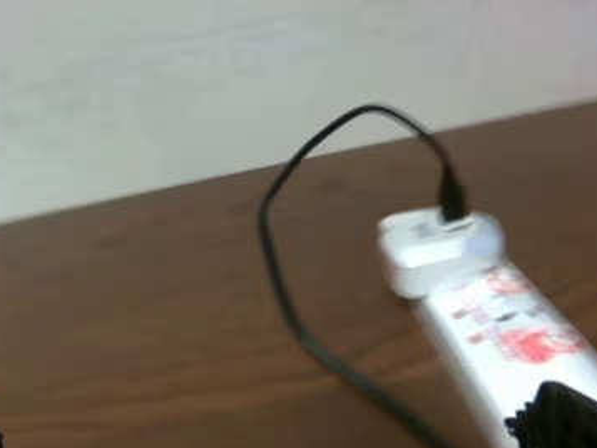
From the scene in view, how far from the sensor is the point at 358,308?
38.4cm

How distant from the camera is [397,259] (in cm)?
34.8

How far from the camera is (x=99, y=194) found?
60.7cm

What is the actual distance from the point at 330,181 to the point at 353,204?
60 millimetres

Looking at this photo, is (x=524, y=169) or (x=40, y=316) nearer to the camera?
(x=40, y=316)

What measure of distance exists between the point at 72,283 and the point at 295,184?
24.4 cm

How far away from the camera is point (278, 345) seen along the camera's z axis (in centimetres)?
36.2

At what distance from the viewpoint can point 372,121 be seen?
62.1 cm

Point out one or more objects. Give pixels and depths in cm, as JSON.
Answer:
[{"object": "socket", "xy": [499, 321], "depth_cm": 31.6}]

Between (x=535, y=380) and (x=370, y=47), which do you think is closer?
(x=535, y=380)

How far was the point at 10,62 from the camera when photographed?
0.528 metres

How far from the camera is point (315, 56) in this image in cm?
57.7

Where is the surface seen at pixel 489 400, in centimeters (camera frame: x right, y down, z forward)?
(9.4, 8.8, 27.8)

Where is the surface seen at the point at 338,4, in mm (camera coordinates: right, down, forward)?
(39, -220, 558)

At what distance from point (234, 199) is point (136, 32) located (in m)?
0.195

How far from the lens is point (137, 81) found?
1.831 ft

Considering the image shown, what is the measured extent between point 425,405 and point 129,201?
423 mm

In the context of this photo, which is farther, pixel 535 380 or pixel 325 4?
pixel 325 4
